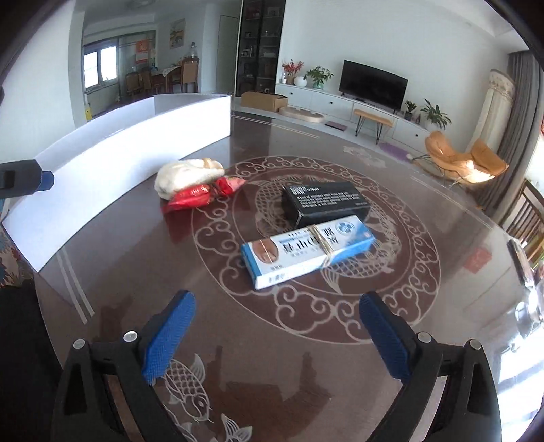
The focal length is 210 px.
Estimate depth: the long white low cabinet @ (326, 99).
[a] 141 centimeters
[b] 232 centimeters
b
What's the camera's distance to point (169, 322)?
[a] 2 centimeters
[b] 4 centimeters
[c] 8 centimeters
c
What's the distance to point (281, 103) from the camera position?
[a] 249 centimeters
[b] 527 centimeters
a
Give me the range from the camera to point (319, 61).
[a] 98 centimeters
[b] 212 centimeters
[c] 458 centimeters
b
